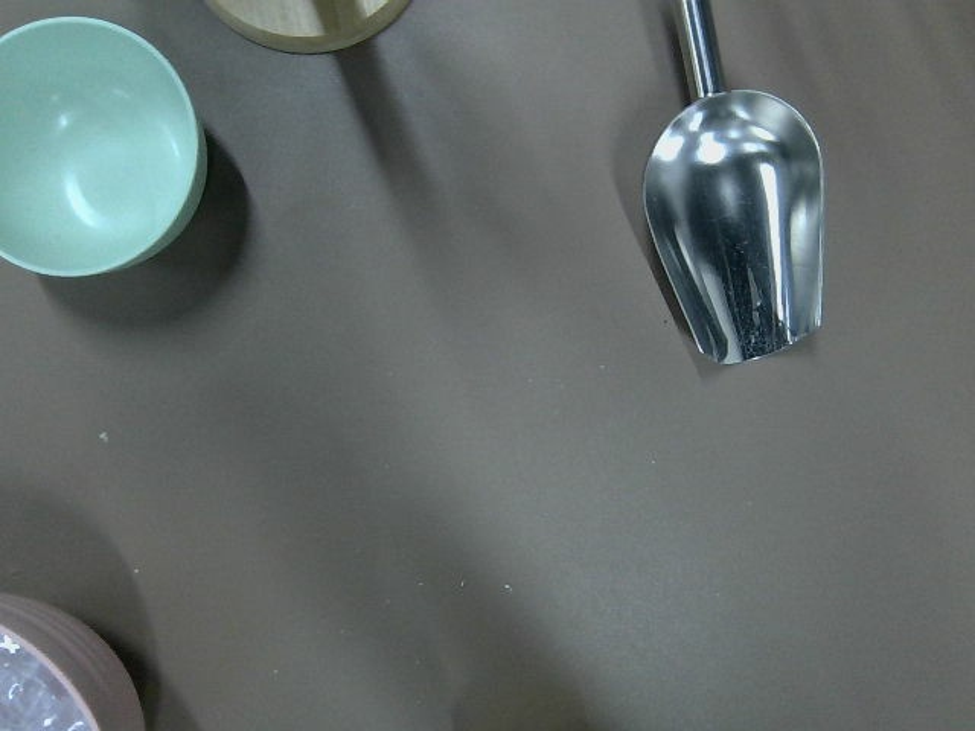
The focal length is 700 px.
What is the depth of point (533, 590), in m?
0.416
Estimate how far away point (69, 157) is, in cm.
40.4
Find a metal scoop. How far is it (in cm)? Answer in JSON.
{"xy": [733, 181], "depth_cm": 37.8}
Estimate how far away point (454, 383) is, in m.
0.415
